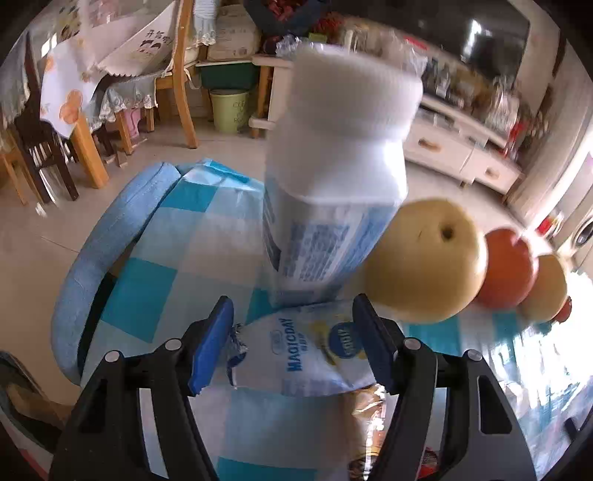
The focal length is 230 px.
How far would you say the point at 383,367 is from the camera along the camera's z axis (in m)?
0.070

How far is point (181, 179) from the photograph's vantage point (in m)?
0.210

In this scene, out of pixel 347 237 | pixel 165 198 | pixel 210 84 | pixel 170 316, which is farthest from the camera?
pixel 210 84

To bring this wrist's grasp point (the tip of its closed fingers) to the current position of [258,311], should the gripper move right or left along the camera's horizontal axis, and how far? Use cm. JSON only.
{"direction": "left", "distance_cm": 2.2}

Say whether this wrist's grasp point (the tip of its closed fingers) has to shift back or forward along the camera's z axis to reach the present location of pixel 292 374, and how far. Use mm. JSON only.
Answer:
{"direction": "back", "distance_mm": 36}

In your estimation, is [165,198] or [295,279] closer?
[295,279]

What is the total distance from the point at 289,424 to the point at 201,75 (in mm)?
1306

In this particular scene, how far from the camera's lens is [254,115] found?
102.2 centimetres

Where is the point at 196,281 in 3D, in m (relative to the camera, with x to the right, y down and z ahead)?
(-0.066, 0.027, 0.145)

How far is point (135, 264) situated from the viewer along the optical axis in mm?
144

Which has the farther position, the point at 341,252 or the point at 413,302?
the point at 413,302

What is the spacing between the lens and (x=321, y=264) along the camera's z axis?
0.289 feet

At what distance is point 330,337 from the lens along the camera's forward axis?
111 millimetres

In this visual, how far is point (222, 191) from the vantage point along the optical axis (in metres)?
0.200

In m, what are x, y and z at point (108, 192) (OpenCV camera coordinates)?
(-0.863, -0.227, 0.783)

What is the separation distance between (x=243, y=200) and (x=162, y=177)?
9.0cm

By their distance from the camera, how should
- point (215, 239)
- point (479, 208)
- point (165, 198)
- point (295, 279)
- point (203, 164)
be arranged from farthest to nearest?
point (479, 208), point (203, 164), point (165, 198), point (215, 239), point (295, 279)

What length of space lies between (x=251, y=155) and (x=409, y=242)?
1025 millimetres

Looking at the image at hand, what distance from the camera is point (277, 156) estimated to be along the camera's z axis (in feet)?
0.217

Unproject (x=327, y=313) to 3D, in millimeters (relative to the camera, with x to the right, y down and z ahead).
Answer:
(19, 40, 122)

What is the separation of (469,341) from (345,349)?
126 mm

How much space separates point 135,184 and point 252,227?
0.390 ft

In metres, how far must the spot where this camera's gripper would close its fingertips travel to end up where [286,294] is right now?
0.017

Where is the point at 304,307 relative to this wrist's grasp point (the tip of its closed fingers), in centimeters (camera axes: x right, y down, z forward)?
(0.7, 0.2, -0.6)

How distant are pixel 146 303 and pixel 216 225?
0.082 meters

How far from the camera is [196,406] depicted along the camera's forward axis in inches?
3.76

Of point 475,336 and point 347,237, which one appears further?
point 475,336
